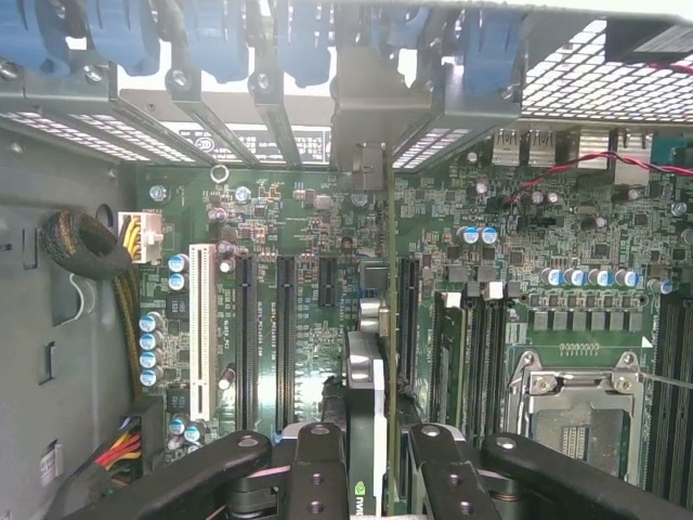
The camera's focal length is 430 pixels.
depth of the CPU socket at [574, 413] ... 228 millimetres.
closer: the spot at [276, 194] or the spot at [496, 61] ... The spot at [496, 61].
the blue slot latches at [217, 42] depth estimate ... 90 millimetres.
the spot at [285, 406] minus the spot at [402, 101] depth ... 113 millimetres.
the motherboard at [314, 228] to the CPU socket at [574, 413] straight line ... 171 millimetres.
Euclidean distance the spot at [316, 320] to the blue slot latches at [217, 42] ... 150 millimetres.
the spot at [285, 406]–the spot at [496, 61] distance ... 185 millimetres.
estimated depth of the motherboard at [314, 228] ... 215 millimetres.
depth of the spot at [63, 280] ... 164 millimetres.
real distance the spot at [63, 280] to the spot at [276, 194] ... 99 millimetres.
